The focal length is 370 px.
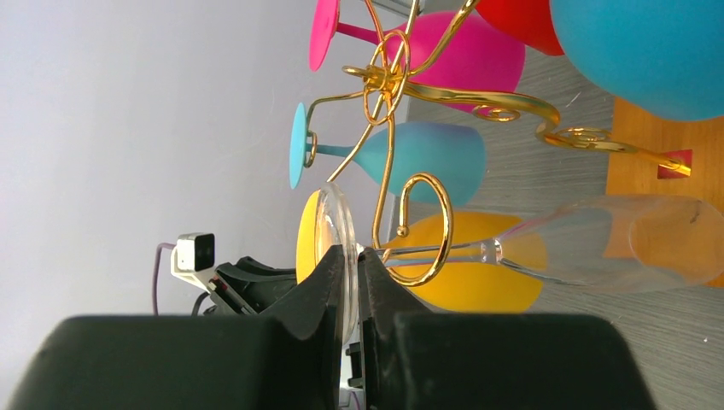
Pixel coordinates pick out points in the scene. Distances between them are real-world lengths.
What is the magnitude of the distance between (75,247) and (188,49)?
0.45 m

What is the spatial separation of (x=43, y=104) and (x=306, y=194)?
516 mm

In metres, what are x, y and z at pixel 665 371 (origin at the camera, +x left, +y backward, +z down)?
(-0.284, -0.336, 0.149)

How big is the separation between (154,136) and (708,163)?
0.83 meters

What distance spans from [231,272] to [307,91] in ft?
1.82

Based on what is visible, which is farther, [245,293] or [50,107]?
[50,107]

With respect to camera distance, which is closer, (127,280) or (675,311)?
(675,311)

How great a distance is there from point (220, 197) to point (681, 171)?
0.74 metres

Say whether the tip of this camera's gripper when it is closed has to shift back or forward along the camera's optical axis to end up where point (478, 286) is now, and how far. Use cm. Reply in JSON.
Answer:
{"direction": "forward", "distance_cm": 11.4}

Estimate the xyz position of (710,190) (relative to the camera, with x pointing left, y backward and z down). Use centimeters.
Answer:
(-29.8, -30.8, -1.6)

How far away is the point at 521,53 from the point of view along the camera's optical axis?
0.31 m

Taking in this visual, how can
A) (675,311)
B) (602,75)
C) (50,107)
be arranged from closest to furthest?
1. (602,75)
2. (675,311)
3. (50,107)

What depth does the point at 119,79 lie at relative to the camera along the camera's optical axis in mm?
703

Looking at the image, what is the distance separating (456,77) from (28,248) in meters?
0.80

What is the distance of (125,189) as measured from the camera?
28.30 inches

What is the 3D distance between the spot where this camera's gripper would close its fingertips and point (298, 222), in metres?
0.72

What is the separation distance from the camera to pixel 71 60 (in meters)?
0.67

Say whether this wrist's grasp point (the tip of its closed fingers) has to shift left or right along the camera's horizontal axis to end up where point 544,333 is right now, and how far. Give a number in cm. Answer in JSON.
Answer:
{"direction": "right", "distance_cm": 2.0}

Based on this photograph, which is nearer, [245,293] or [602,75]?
[602,75]

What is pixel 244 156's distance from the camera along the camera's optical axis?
80.1cm

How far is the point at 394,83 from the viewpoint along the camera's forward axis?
0.22 meters

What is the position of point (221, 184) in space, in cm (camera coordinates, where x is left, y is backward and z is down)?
(29.0, -78.6, -5.4)

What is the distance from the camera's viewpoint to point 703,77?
16.0cm

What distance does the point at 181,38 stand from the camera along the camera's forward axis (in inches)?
29.10

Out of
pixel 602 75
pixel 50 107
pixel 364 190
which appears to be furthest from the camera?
pixel 364 190

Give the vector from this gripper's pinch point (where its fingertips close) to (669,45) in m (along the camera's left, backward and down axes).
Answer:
(-0.133, -0.003, -0.086)

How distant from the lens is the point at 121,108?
0.71 metres
